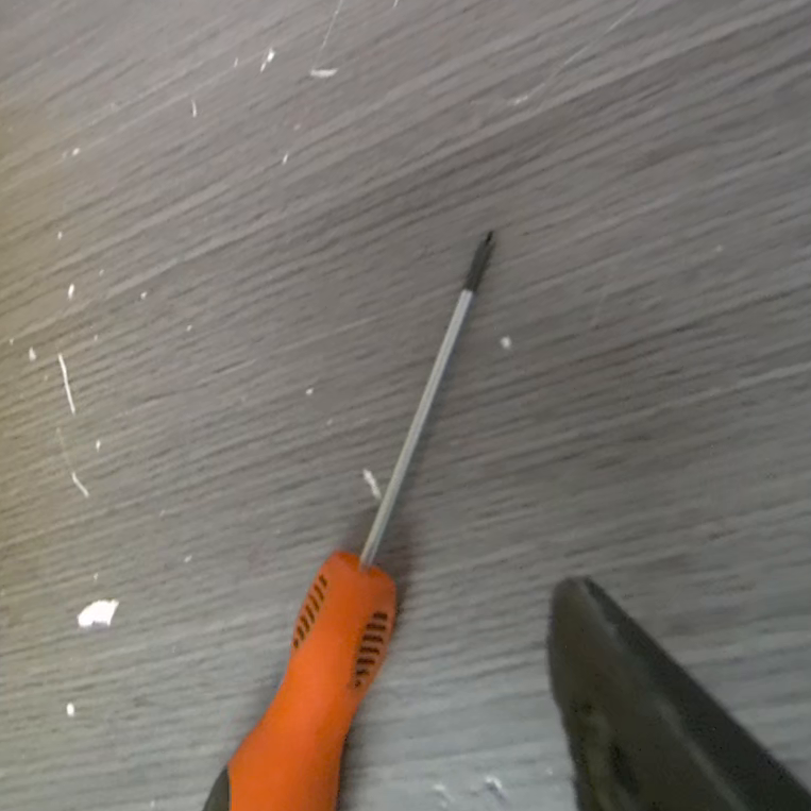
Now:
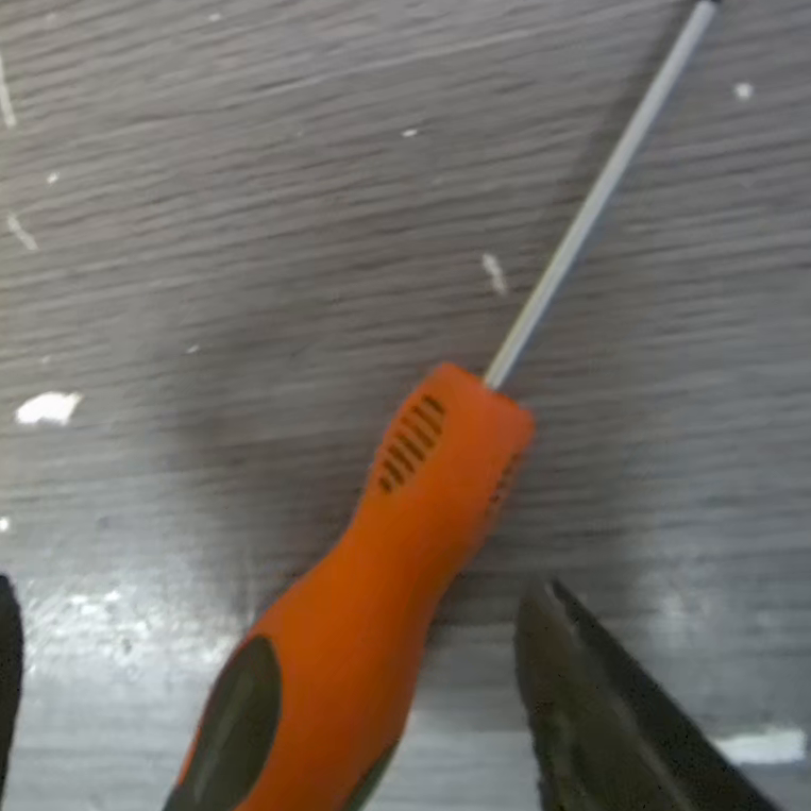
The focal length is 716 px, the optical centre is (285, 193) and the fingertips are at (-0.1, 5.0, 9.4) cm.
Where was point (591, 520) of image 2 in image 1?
[455, 668]
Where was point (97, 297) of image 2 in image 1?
[126, 526]
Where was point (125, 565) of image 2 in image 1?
[152, 736]
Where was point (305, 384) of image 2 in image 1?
[259, 578]
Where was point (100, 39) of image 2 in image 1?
[124, 349]
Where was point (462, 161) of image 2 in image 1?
[343, 407]
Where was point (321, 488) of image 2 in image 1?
[274, 659]
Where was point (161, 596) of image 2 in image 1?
[176, 760]
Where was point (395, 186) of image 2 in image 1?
[304, 428]
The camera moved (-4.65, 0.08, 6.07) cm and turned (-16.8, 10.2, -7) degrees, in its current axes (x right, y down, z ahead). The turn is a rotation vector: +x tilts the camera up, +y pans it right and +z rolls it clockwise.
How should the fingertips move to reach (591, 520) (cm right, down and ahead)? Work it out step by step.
Same point in image 1: (455, 668)
Lens distortion: small
Without the rotation = (455, 668) rotated by (16.8, -10.2, 7) degrees = (272, 410)
Shift in x = 272 - 591 = -319 px
Pixels from centre = 272 - 285 = -13 px
Depth = (focal length * move right - pixels from centre * move ahead) / shift = (716 * (-4.65) - (-13) * 6.07) / (-319) = (-3329.4 - (-78.91)) / (-319) = -3250.49 / (-319) = 10.2 cm
Right of the camera ≈ 4.4 cm
Down from the camera ≈ 4.4 cm
From the fingertips = (right, down, depth) - fingertips = (4.4, 4.4, 10.2) - (-0.1, 5.0, 9.4) = (4.5, -0.6, 0.8) cm
Would closing now pinch that exact spot? maybe
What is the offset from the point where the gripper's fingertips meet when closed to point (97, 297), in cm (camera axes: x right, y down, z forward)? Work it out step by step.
Same point in image 1: (126, 526)
Lens distortion: small
Without the rotation = (126, 526) rotated by (16.8, -10.2, 7) degrees = (-22, 279)
Shift in x = -22 - 97 = -119 px
Pixels from centre = -22 - 285 = -307 px
Depth = (focal length * move right - pixels from centre * move ahead) / shift = (716 * (-4.65) - (-307) * 6.07) / (-119) = (-3329.4 - (-1863.49)) / (-119) = -1465.91 / (-119) = 12.3 cm
Right of the camera = (x - centre x) * depth / focal length = (97 - 285) * 12.3 / 716 = -3.2 cm
Down from the camera = (y - centre y) * depth / focal length = (297 - 193) * 12.3 / 716 = 1.8 cm
From the fingertips = (right, down, depth) - fingertips = (-3.2, 1.8, 12.3) - (-0.1, 5.0, 9.4) = (-3.1, -3.2, 2.9) cm
Would closing now pinch that exact spot? no
